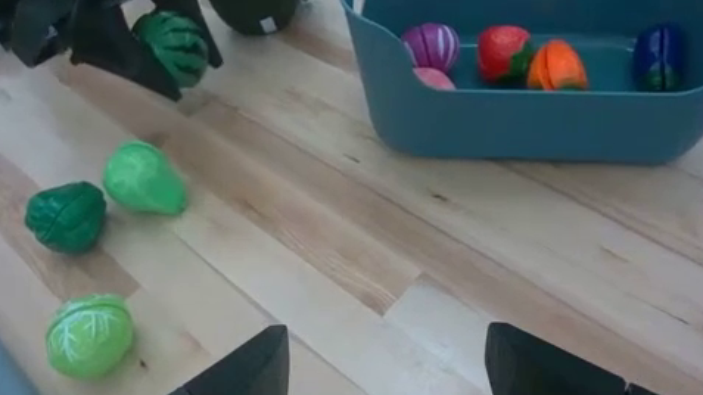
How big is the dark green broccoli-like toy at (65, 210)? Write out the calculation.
Real span ≈ 4.9 cm
Endpoints: (65, 184), (65, 252)
Apparent span = 252 - 184 = 68 px
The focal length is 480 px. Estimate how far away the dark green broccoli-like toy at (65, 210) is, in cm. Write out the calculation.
Depth = focal length * real span / apparent span = 480 * 4.9 / 68 = 34.6 cm
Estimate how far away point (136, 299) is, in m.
0.33
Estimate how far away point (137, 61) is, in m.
0.35
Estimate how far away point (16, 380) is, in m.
0.29
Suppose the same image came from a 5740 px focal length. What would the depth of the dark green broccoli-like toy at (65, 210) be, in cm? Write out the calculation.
Depth = focal length * real span / apparent span = 5740 * 4.9 / 68 = 413.6 cm
